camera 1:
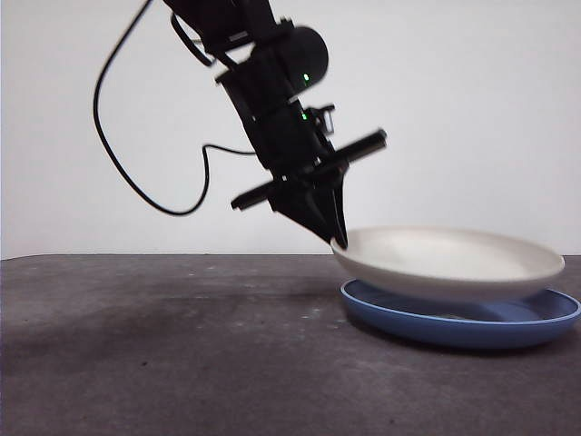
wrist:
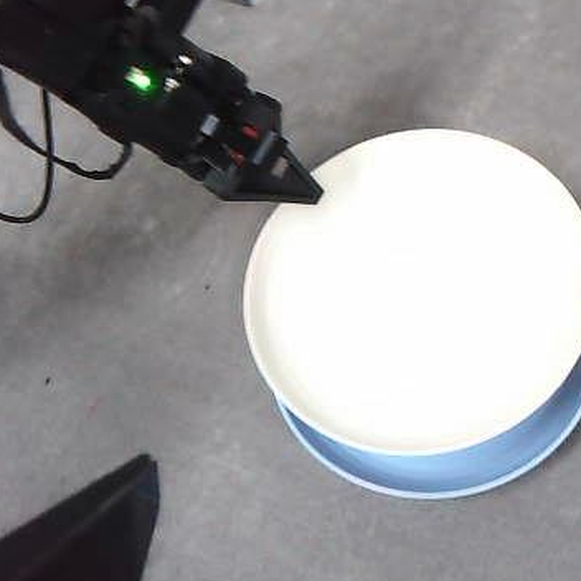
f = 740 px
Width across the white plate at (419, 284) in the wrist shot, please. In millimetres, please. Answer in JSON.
{"estimate_mm": 202}
